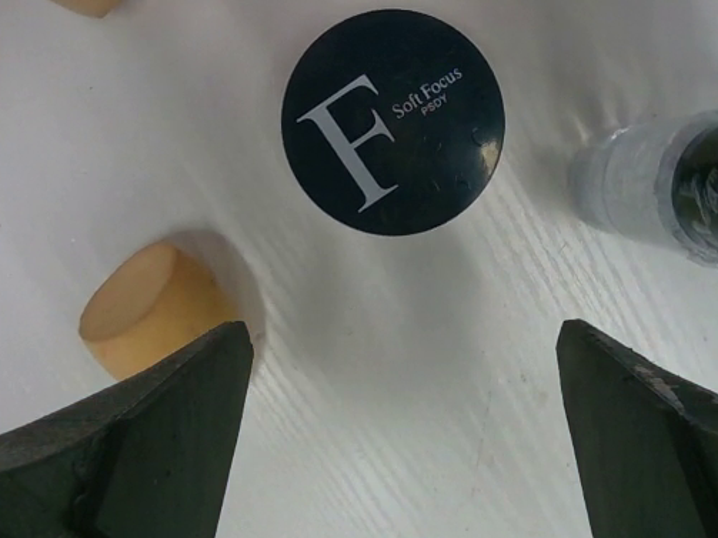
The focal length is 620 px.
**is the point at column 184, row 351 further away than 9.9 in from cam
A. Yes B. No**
B

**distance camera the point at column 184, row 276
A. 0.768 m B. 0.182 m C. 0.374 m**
B

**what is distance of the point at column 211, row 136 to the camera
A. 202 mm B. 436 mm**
A

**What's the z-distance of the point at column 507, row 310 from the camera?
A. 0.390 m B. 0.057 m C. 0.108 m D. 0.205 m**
D

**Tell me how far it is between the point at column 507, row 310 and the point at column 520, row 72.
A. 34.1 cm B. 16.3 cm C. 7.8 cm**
C

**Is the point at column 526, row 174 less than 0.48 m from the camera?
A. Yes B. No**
A

